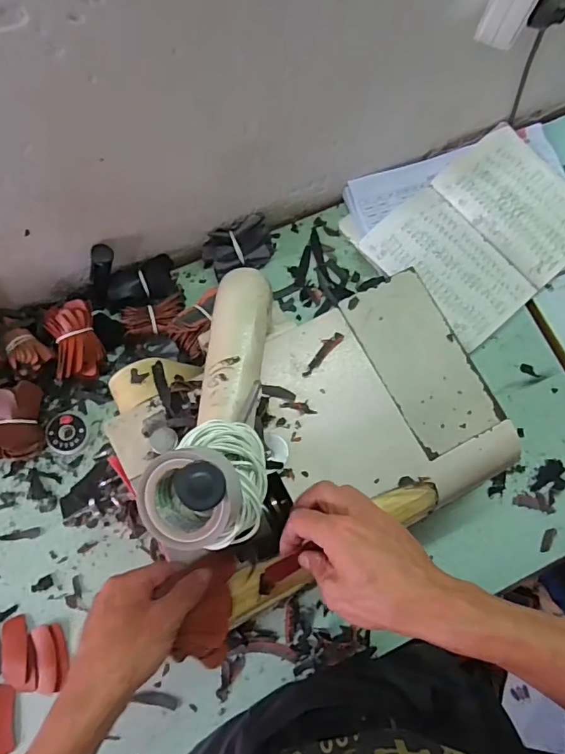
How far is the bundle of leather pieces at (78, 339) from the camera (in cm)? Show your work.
Edge pixels: (66, 301), (85, 378)
Real size ≈ 9.1 cm
Size in the image = √((85 − 66)² + (378 − 301)²) = 79 px
Focal length ≈ 480 px
Distance = focal length × real size / size in the image = 480 × 9.1 / 79 = 55.3 cm
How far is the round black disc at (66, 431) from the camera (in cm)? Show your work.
Edge pixels: (66, 412), (66, 456)
Real size ≈ 5.2 cm
Size in the image = 456 − 412 = 44 px
Distance = focal length × real size / size in the image = 480 × 5.2 / 44 = 56.7 cm
